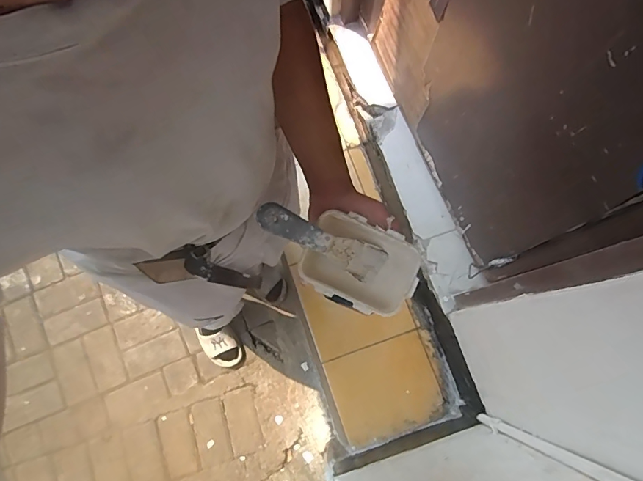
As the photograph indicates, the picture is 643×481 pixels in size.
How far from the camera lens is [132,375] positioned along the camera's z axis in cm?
137.0

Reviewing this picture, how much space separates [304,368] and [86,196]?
125.7 centimetres

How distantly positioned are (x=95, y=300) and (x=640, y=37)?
1.54 meters

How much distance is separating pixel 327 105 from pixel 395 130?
2.291 feet

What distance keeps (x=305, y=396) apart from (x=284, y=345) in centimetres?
18.2

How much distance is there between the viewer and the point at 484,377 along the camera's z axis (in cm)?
98.6

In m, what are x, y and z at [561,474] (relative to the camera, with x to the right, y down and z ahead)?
(0.386, 0.378, 0.670)

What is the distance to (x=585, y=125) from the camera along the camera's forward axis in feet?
1.93

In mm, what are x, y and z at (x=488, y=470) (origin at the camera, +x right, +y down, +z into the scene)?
(306, 421, 762)

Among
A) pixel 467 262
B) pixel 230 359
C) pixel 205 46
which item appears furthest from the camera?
pixel 230 359

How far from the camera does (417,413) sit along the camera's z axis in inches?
45.32

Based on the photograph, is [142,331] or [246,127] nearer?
[246,127]

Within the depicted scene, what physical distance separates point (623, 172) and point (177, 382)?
1.33 m

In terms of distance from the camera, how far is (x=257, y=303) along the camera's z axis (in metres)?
1.46

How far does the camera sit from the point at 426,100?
1.00 metres

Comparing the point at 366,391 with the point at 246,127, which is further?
the point at 366,391

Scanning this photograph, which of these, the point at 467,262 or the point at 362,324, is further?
the point at 362,324

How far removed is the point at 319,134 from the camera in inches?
20.45

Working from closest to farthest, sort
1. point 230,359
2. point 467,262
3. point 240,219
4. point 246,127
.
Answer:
point 246,127 < point 240,219 < point 467,262 < point 230,359

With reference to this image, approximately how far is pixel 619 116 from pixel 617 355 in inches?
12.25

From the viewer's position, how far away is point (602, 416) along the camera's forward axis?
0.59 metres

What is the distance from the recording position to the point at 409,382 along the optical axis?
1.17 meters

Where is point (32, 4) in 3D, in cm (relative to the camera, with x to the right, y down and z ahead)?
(-12.1, -9.8, 17.4)
